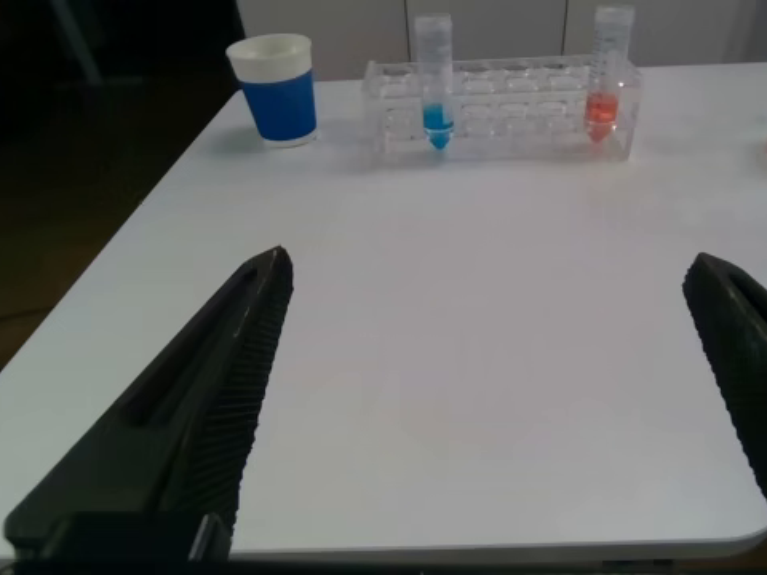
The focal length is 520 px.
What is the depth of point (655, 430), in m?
0.25
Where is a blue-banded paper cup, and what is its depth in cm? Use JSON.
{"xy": [269, 58], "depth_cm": 45.7}
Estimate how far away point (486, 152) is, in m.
0.48
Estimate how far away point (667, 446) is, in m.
0.25
